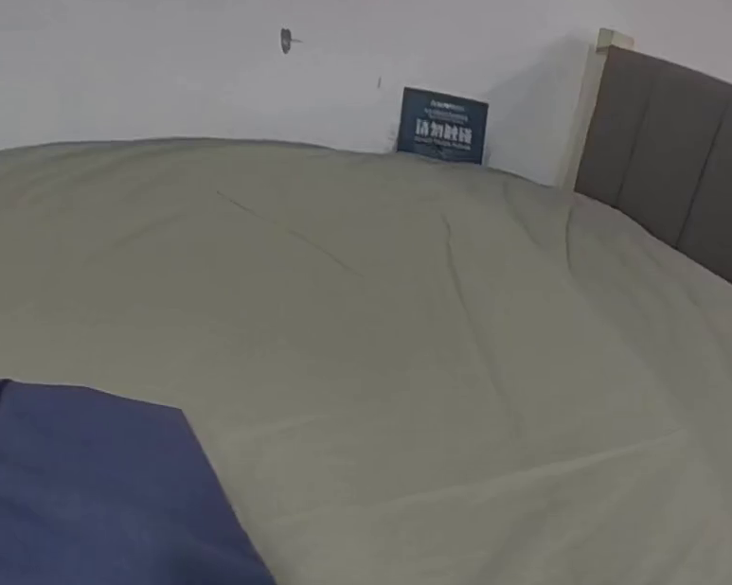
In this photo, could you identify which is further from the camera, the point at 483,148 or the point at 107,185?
the point at 483,148

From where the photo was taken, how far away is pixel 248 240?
481 millimetres

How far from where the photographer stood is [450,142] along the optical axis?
1.048 m

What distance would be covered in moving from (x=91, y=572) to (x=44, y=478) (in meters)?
0.049

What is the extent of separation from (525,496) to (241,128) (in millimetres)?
823

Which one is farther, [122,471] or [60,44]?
[60,44]

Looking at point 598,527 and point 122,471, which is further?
point 598,527

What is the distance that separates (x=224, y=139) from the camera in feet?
3.000

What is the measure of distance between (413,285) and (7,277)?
0.330 metres

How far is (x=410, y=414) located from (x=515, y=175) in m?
0.852

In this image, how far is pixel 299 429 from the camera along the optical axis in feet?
0.912

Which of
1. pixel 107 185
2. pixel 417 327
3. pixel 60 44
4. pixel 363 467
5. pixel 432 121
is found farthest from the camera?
pixel 432 121

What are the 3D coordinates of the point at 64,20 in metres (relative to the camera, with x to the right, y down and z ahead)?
(-0.442, -0.495, 0.758)

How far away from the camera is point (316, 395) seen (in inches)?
12.07

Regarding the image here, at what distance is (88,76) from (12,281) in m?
0.610

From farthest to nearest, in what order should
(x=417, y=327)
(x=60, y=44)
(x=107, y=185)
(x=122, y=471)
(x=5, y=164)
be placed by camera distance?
(x=60, y=44) > (x=5, y=164) > (x=107, y=185) > (x=417, y=327) > (x=122, y=471)

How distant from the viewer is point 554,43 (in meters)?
1.010

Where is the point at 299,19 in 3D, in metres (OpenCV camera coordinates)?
(-0.078, -0.476, 0.881)

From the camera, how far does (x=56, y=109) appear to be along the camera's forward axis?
0.812 m

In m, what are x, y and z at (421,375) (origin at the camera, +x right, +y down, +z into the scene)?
(0.036, 0.051, 0.346)

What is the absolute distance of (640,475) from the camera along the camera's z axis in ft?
1.037

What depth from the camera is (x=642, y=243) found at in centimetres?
75.9

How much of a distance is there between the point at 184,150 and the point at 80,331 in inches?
20.25
